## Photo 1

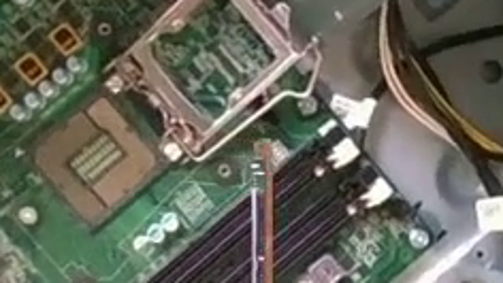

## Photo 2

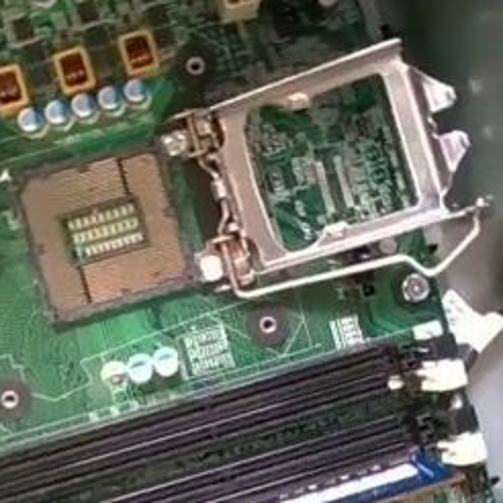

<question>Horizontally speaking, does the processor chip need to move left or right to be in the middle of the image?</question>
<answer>Right.</answer>
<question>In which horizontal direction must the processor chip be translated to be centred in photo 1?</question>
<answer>Right.</answer>
